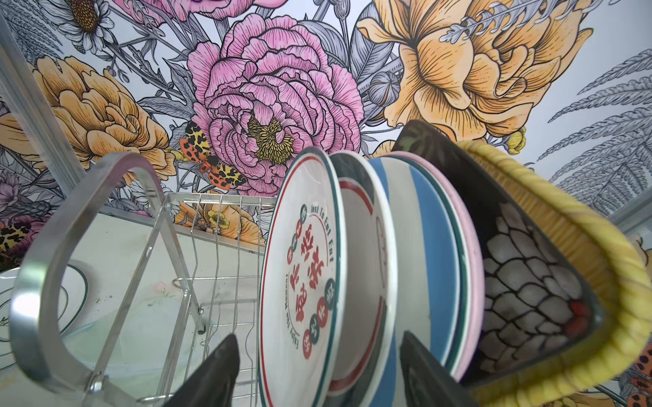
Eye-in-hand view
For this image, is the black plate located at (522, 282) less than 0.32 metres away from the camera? Yes.
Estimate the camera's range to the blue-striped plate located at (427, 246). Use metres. 0.14 metres.
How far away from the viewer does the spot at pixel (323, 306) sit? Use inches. 5 inches.
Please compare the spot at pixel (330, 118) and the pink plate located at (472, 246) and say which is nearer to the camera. The pink plate located at (472, 246).
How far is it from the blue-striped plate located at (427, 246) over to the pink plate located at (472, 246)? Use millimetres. 23 millimetres.
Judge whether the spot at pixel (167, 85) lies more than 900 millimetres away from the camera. No.
